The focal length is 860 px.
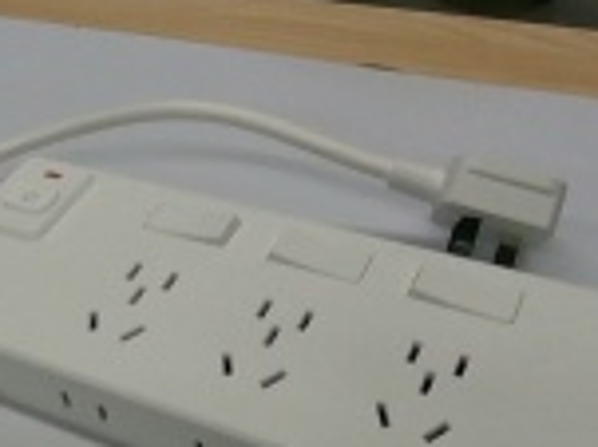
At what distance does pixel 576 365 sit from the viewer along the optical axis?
0.231 meters

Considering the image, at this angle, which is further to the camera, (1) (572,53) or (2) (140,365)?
(1) (572,53)

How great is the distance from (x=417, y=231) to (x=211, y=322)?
0.099 m

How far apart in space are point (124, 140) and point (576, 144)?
0.179 metres

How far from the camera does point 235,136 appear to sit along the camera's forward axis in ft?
1.191

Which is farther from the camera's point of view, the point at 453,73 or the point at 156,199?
the point at 453,73

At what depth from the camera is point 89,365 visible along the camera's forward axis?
23.3cm

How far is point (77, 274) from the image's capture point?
0.858 ft

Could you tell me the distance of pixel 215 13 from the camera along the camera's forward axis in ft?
1.641

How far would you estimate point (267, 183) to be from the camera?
0.337 m

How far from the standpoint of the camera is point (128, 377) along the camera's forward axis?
23.0cm

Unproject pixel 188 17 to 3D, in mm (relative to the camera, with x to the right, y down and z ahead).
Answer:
(-65, -116, 496)

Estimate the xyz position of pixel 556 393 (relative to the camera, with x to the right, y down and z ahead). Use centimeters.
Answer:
(6.4, 4.3, 22.4)

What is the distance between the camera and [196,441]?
0.224 m

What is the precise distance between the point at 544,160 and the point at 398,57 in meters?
0.131

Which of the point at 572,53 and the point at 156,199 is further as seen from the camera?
the point at 572,53

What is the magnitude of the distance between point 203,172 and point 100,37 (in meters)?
0.132

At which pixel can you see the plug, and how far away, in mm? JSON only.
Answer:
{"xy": [500, 203], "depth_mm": 275}
